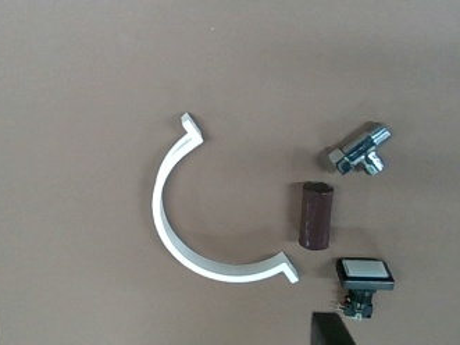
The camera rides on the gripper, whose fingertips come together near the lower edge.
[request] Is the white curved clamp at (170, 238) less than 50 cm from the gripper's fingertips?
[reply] Yes.
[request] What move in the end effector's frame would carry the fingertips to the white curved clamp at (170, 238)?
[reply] Left 0.6 cm, down 6.7 cm and forward 36.2 cm.
